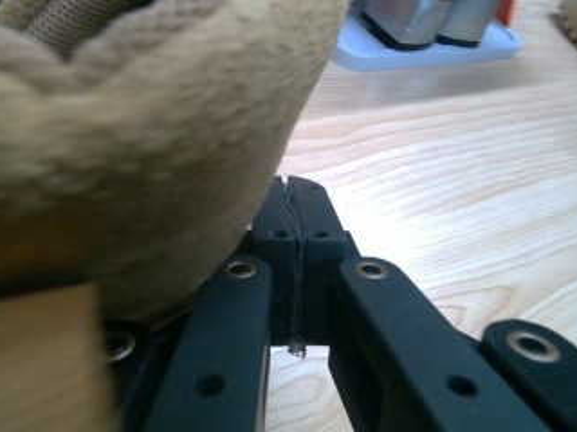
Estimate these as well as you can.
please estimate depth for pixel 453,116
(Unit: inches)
12.2 in.
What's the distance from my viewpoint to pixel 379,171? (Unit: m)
0.246 m.
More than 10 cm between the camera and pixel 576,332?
Yes.
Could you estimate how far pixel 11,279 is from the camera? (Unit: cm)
5.7 cm.
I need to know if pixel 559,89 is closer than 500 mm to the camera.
Yes.
